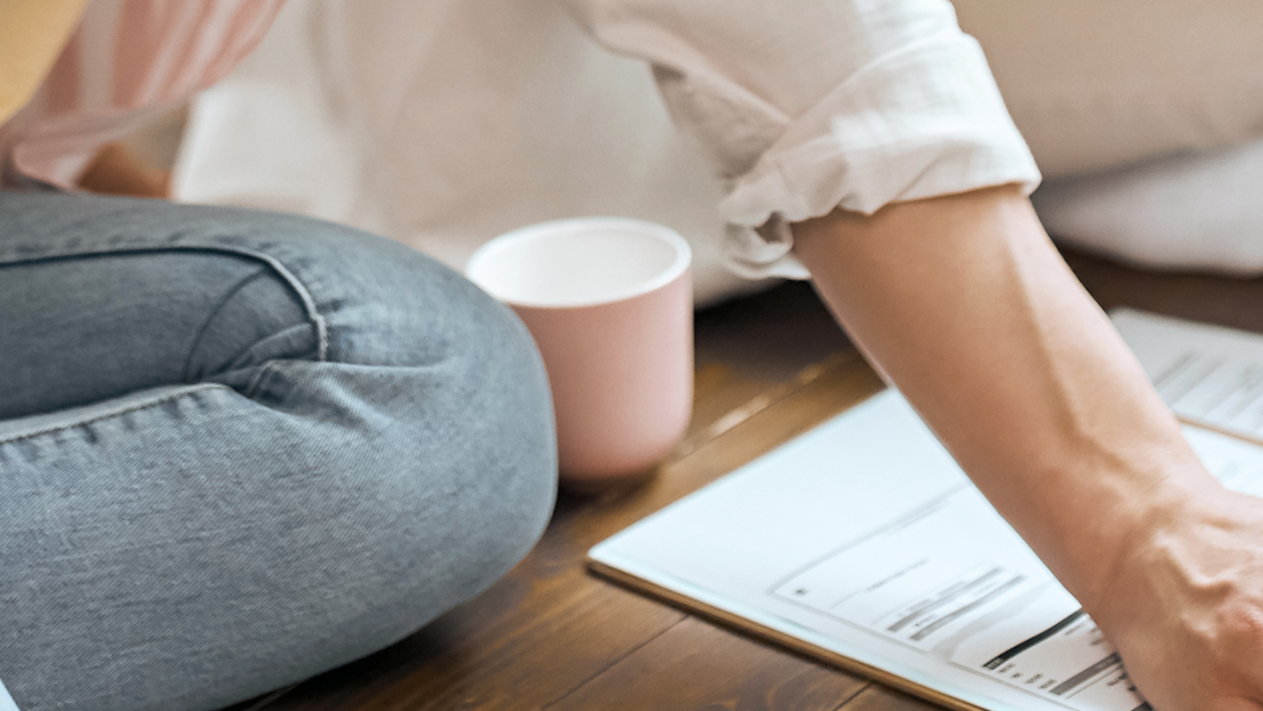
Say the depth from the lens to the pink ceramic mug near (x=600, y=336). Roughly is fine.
The camera is 94 centimetres from the pink ceramic mug near (x=600, y=336).
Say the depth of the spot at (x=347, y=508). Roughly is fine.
The camera is 80 centimetres from the spot at (x=347, y=508).
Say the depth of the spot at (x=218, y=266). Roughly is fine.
The camera is 86 centimetres from the spot at (x=218, y=266).
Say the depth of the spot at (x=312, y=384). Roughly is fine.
The camera is 82 centimetres from the spot at (x=312, y=384).
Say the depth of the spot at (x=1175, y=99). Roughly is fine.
The camera is 110 centimetres from the spot at (x=1175, y=99).
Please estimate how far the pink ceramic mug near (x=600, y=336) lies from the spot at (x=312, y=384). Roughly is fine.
Roughly 16 centimetres.
